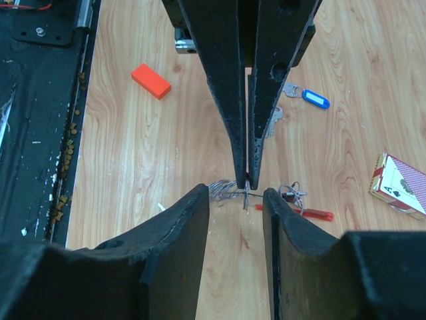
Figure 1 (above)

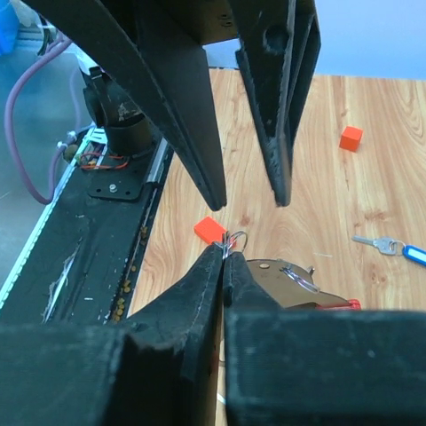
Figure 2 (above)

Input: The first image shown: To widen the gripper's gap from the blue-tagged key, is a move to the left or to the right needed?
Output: Left
